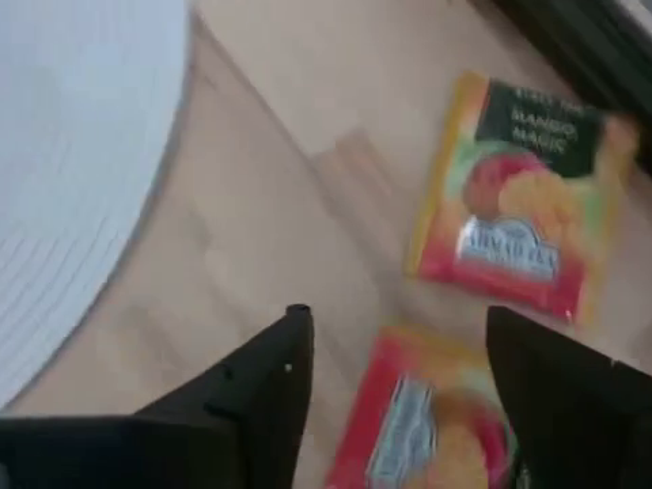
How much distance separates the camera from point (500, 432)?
0.135 m
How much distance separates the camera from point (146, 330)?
0.152 m
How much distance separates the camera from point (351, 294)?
0.148 m
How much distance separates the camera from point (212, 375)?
0.072 m
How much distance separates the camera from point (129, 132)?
0.164 m
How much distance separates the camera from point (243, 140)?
0.162 m
